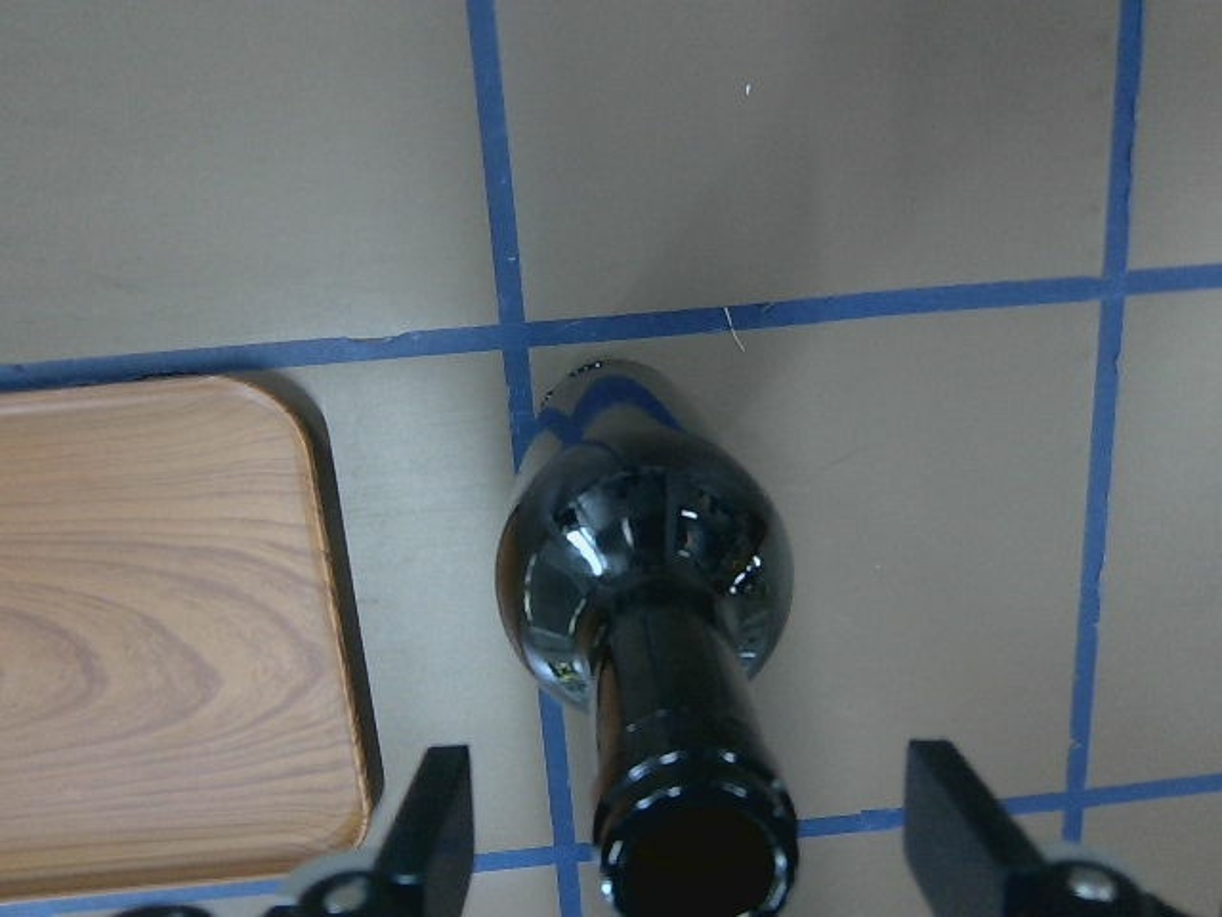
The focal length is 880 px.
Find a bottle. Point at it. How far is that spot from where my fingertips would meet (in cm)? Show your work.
Where the fingertips would meet: at (684, 778), depth ~ 16.0 cm
Bottle: at (638, 554), depth ~ 18.9 cm
Ahead = object depth - fingertip depth = 18.9 - 16.0 = 2.9 cm
Right of the fingertips ~ -0.8 cm
Down from the fingertips ~ -3.8 cm
Straight-line distance = sqrt(ahead**2 + right**2 + down**2) = sqrt(2.9**2 + (-0.8)**2 + (-3.8)**2) = 4.8 cm
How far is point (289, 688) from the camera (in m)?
0.376
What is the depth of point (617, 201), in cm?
33.5
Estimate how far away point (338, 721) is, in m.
0.381
